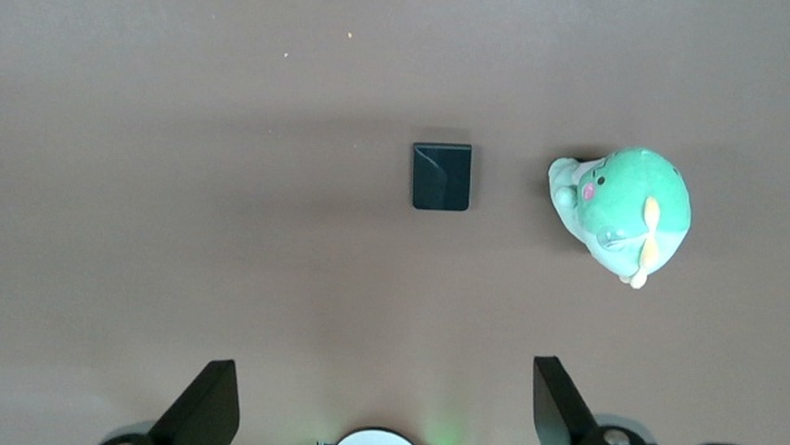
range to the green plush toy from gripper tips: 35.1 cm
